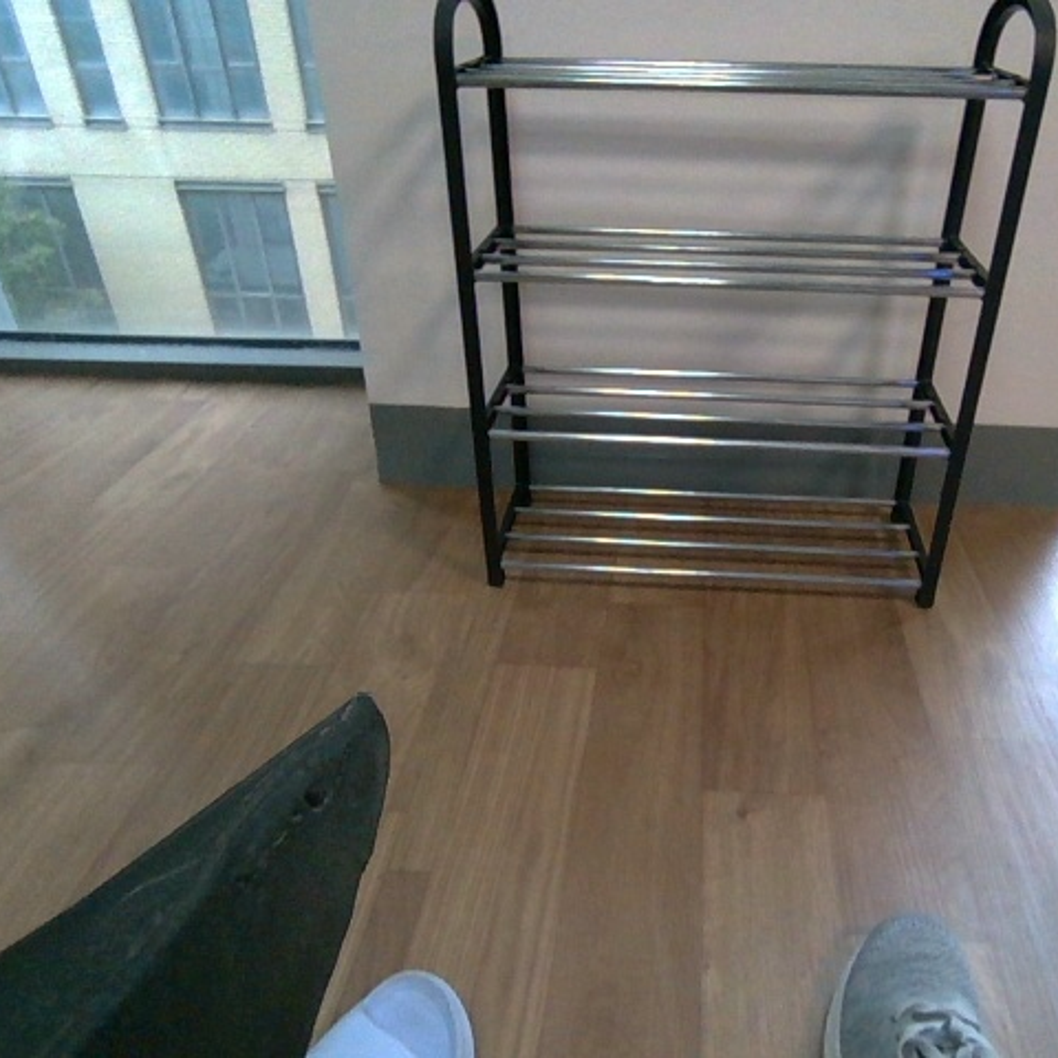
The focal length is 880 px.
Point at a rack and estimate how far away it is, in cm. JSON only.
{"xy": [862, 541], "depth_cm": 102.9}
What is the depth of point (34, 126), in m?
1.35
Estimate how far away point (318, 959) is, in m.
0.09
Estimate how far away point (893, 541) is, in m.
1.03
